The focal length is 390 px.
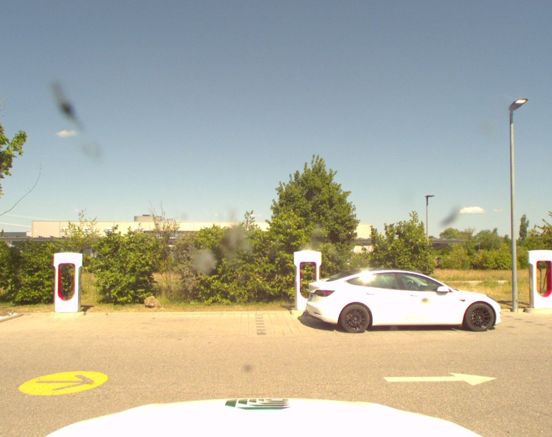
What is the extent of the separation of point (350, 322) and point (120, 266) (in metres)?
8.50

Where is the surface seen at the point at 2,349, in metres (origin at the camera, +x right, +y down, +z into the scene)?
(-5.08, 2.39, 6.69)

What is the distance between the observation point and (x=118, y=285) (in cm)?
1299

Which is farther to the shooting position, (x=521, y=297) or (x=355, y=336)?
(x=521, y=297)

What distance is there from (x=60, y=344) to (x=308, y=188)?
1169 cm

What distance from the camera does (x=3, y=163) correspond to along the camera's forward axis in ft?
36.3

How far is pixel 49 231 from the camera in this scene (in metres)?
69.6

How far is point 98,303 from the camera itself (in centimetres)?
1279

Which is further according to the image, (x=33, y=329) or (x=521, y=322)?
(x=521, y=322)

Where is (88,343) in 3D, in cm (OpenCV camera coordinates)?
(-369, 241, 718)

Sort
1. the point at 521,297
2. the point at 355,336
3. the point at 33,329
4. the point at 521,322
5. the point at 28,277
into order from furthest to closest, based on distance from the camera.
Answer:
the point at 521,297
the point at 28,277
the point at 521,322
the point at 33,329
the point at 355,336

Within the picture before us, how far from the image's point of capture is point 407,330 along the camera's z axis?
9.04 meters

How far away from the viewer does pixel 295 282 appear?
13823mm

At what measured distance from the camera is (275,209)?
16.8m

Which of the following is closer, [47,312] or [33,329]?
[33,329]

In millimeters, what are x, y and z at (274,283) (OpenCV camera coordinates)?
(-105, 2278, 13621)

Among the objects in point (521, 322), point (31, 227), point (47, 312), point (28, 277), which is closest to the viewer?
point (521, 322)

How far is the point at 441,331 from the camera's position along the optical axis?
892cm

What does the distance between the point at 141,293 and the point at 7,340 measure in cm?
580

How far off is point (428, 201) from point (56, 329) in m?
21.2

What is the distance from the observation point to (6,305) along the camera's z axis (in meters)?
12.6

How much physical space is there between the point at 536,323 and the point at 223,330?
787 cm

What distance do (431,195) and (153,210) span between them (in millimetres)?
16678
